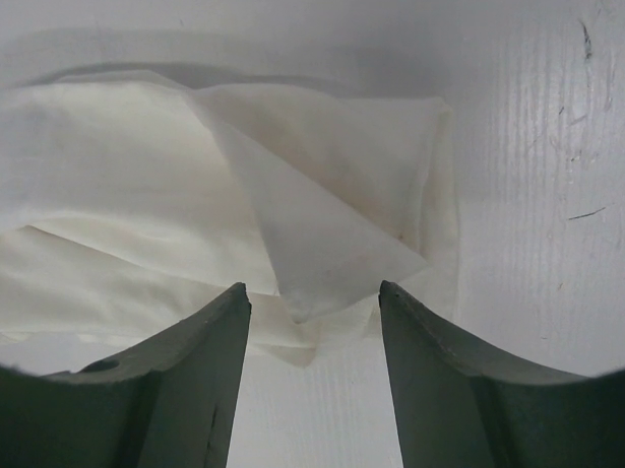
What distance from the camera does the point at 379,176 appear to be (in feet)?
0.529

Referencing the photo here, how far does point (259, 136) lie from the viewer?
0.167 metres

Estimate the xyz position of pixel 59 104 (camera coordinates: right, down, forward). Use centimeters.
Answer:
(-11.0, -5.7, 17.4)

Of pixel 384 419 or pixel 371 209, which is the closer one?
pixel 371 209

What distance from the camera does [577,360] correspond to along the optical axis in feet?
0.630

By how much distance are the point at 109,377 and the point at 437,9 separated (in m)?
0.164

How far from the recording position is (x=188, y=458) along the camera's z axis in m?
0.079

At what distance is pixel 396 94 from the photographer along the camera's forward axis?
0.559ft

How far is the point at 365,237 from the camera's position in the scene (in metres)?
0.154

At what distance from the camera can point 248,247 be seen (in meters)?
0.174

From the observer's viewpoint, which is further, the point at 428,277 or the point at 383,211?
the point at 428,277

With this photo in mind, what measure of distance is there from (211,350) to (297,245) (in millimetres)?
65

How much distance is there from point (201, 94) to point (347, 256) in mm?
91

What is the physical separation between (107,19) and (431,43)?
0.518ft

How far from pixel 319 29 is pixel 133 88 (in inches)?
3.24

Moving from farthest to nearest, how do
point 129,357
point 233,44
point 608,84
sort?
point 233,44 → point 608,84 → point 129,357

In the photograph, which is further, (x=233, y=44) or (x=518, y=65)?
(x=233, y=44)

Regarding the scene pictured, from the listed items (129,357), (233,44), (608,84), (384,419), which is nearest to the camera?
(129,357)

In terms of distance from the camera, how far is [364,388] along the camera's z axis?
24.3 cm

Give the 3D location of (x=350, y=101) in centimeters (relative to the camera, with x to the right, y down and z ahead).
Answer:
(1.7, -5.8, 17.5)

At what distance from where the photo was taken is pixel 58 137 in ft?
0.560

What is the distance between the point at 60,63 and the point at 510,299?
0.267m

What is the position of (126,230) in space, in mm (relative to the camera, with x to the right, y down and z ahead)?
(-79, -1, 169)
